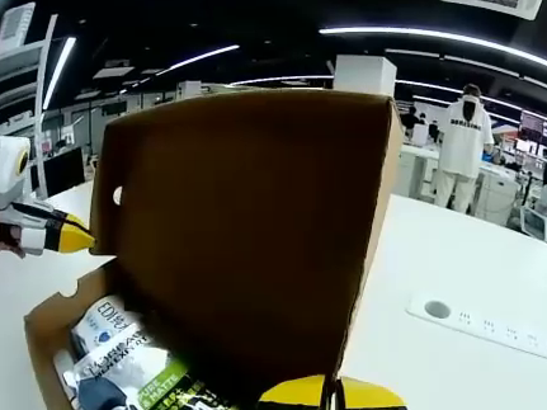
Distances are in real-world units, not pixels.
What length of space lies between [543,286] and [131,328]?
713 mm

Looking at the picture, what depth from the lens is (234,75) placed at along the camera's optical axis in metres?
6.20

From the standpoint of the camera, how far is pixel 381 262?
0.45 m

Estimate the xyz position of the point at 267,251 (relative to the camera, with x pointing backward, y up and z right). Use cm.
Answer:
(-15.1, -2.7, -0.4)

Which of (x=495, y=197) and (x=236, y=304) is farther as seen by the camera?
(x=495, y=197)

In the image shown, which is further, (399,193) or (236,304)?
(399,193)

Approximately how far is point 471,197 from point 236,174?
282.9cm

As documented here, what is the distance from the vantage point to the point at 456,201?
2.26 m

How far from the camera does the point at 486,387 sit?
0.560ft

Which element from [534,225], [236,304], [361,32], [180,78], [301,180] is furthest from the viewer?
[180,78]

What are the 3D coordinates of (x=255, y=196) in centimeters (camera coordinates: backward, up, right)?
(-15.3, 0.5, -1.0)

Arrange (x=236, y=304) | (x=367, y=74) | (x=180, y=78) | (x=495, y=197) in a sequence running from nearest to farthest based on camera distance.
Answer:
(x=236, y=304)
(x=495, y=197)
(x=367, y=74)
(x=180, y=78)

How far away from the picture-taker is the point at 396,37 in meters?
3.71

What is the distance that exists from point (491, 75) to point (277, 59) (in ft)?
14.72

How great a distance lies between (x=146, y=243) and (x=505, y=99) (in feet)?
22.67

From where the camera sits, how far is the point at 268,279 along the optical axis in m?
0.15

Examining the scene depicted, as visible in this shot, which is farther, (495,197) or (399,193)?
(399,193)

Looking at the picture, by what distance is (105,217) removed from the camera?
10.58 inches

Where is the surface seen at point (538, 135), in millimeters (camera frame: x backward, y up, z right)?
(-1819, 992, 2815)

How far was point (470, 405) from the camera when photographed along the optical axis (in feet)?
0.52

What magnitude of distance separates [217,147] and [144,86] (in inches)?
292.53

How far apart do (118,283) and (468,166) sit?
2.67m

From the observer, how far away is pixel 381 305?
1.094 feet
